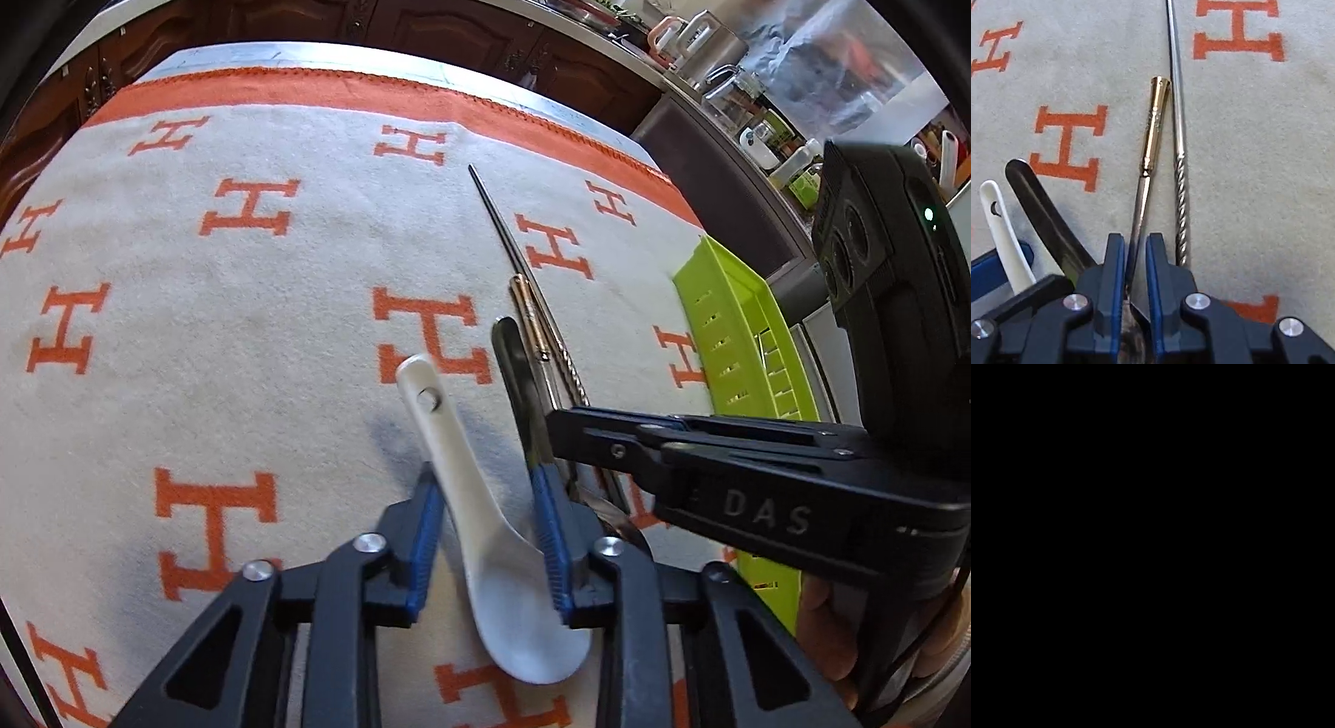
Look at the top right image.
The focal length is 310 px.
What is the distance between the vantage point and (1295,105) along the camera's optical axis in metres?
0.122

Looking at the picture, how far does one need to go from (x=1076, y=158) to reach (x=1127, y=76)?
4.9cm

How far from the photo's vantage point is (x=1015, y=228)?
0.152m

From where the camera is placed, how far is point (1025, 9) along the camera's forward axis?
0.618 feet

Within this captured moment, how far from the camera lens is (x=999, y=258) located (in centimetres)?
13.0

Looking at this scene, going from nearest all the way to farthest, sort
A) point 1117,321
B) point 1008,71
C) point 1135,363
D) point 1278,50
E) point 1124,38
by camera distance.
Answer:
point 1117,321, point 1135,363, point 1278,50, point 1124,38, point 1008,71

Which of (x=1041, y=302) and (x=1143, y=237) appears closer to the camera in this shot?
(x=1041, y=302)

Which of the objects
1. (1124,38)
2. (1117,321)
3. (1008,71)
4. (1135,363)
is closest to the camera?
(1117,321)

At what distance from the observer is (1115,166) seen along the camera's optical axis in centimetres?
14.1

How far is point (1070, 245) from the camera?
11.9 centimetres

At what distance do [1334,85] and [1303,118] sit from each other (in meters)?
0.024

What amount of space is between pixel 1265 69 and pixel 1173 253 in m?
0.093

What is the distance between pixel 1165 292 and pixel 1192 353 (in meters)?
0.021

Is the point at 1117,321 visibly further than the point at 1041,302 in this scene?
No

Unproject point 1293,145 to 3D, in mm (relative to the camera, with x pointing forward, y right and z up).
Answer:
(120, 60, 15)

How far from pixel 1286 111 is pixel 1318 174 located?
31 millimetres

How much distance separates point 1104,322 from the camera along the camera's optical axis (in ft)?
0.243

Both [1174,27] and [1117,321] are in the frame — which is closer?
[1117,321]

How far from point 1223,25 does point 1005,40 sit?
15.3 cm

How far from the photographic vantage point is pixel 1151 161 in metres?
0.134

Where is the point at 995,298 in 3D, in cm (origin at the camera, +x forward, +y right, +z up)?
(14.8, -8.8, -6.8)

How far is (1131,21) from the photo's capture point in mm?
155

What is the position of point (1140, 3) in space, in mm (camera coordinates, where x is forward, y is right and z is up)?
(157, -6, 104)
